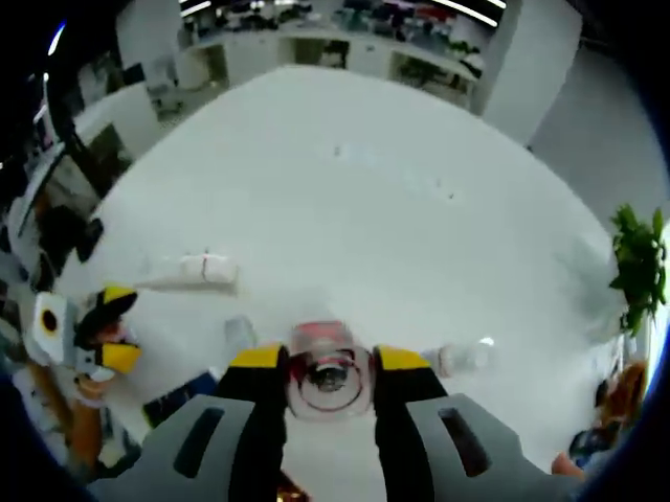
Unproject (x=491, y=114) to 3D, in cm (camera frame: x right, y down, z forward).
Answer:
(169.4, -145.8, 157.3)

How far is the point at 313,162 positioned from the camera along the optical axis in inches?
14.37

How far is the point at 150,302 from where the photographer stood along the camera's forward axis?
0.23m

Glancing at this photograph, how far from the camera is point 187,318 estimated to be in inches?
8.88

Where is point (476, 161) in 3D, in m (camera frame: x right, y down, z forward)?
(0.355, -0.221, 0.430)

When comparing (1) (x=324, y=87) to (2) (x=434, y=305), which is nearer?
(2) (x=434, y=305)

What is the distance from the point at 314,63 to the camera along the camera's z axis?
204.9 cm

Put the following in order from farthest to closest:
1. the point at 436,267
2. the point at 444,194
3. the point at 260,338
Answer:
the point at 444,194 > the point at 436,267 > the point at 260,338

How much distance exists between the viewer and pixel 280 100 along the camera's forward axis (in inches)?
19.23

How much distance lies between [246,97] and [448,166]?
1.871 feet

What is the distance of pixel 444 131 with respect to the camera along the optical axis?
1.579 feet

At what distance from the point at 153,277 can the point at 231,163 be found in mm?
239

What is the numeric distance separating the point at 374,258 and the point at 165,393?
0.33 m

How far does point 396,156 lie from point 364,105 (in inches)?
9.37

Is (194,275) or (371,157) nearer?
(194,275)

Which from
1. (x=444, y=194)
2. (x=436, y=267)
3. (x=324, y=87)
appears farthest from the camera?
(x=324, y=87)

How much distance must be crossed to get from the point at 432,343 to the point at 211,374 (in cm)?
26.4

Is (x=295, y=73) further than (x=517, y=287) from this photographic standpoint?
Yes

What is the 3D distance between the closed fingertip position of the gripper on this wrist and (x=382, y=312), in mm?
134

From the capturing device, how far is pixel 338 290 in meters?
0.26

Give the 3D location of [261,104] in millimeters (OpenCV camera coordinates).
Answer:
(-189, -393, 479)

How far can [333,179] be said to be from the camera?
347 mm

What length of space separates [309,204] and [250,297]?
0.509 ft

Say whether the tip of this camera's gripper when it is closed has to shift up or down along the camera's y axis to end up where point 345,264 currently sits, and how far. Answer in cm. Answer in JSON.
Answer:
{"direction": "up", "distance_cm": 4.0}

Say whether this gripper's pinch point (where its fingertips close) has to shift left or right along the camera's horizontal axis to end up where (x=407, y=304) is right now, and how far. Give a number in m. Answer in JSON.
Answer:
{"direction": "right", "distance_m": 0.082}

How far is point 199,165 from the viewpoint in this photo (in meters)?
0.35

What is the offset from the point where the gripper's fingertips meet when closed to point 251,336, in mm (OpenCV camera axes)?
(-101, 40, 99)
